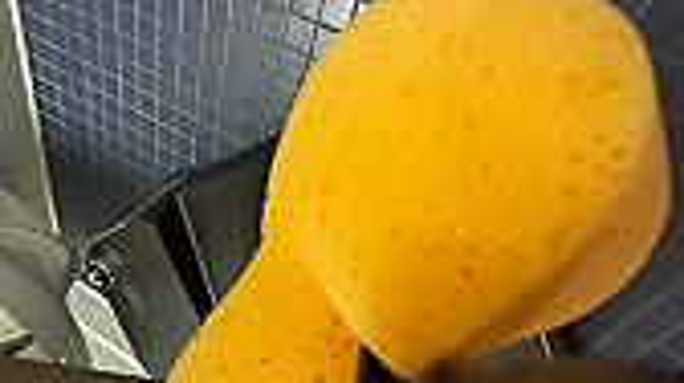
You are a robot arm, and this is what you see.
Q: From the camera's point of view, which is nearer: the surface at (148, 120) or the surface at (71, 169)?
A) the surface at (148, 120)
B) the surface at (71, 169)
A: A
Q: From the camera's point of view, which is nearer: the surface at (111, 42) or the surface at (339, 18)?
A) the surface at (111, 42)
B) the surface at (339, 18)
A: B
Q: From the camera's point of view, which is nearer: the surface at (213, 83) or the surface at (677, 327)?
A) the surface at (677, 327)
B) the surface at (213, 83)
A: A
Q: What depth does the camera see the surface at (246, 112) at?
A) 462.5 cm
B) 65.9 cm
C) 241.6 cm
D) 126.2 cm
A: B
